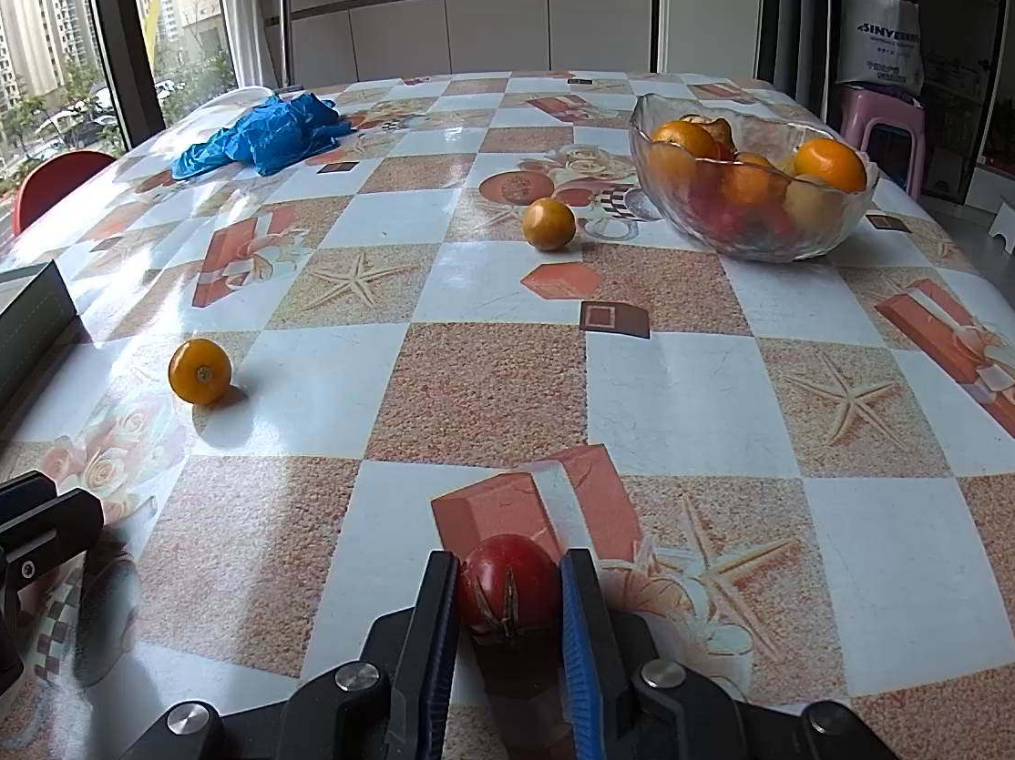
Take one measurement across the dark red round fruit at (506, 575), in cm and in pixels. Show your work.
Actual span: about 2.2 cm
Endpoints: (503, 533), (512, 639)
Span in the image = sqrt((512 - 503)^2 + (639 - 533)^2) = 106 px
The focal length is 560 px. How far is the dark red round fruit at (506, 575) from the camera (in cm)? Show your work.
Distance = focal length * actual span / span in the image = 560 * 2.2 / 106 = 11.6 cm
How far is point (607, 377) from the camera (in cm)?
17.9
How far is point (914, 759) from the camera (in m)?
0.087
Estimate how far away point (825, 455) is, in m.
0.152
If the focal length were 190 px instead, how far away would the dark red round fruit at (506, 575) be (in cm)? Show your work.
Distance = focal length * actual span / span in the image = 190 * 2.2 / 106 = 3.9 cm
